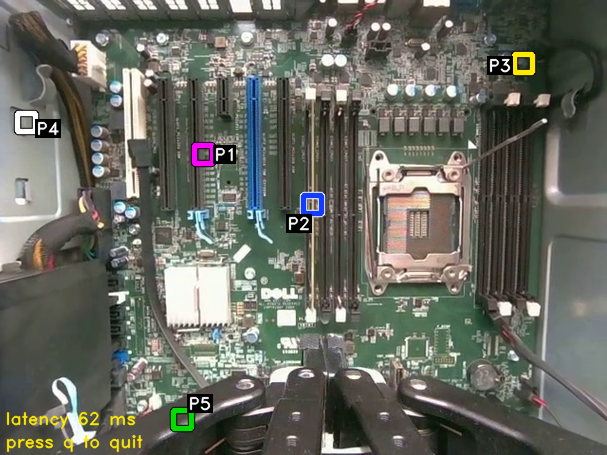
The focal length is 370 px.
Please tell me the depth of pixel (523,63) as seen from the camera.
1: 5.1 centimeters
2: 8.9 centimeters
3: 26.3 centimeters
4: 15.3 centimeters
3
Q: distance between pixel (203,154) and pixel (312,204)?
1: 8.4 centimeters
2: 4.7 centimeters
1
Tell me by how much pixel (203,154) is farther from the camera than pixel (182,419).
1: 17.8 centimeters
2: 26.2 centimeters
1
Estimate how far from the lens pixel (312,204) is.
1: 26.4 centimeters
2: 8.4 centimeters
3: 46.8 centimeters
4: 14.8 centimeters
1
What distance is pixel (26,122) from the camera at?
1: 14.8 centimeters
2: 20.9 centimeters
2
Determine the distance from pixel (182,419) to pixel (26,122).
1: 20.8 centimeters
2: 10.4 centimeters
1
